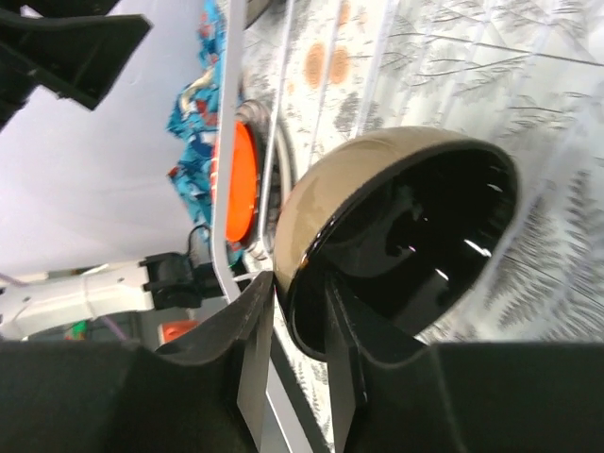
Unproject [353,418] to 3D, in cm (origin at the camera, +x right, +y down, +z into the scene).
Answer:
(0.9, 3.4, 6.6)

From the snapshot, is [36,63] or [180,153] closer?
[36,63]

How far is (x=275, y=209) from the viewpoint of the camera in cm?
41.3

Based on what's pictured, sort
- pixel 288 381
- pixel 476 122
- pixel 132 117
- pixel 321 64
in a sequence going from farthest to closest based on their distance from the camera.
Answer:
pixel 132 117 > pixel 288 381 > pixel 321 64 > pixel 476 122

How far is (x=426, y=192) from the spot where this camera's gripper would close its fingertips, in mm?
75

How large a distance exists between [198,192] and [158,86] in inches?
9.10

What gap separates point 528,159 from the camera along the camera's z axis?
0.587ft

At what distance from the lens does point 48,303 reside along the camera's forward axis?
0.509 m

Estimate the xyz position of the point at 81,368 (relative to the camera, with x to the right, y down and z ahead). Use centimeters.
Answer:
(-2.0, 1.2, 3.3)

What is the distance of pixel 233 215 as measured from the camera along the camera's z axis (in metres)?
0.487

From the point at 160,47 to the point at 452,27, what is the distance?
591 mm

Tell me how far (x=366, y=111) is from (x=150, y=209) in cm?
69.9

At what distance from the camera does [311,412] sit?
439 mm

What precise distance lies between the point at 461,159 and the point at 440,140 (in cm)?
3.8

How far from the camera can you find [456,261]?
0.606 ft

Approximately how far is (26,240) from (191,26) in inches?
21.80

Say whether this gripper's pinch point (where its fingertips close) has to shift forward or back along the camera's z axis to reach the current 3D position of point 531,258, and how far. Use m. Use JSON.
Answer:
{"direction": "forward", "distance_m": 0.033}

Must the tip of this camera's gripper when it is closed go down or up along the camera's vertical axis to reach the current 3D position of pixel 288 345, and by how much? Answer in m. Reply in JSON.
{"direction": "down", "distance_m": 0.130}

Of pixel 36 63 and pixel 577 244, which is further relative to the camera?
pixel 36 63

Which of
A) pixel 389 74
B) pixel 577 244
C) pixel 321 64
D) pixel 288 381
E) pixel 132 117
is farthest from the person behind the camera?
pixel 132 117

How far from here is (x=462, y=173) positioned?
0.159 meters

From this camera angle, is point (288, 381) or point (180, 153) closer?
point (288, 381)

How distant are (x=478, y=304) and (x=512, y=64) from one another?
129 mm

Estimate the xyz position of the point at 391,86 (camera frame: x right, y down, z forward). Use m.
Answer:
(0.062, -0.101, 0.257)

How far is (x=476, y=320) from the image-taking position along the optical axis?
0.216 m

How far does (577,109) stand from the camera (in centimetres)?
15.8

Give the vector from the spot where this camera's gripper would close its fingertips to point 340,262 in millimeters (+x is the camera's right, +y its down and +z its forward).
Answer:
(20, -3, 32)
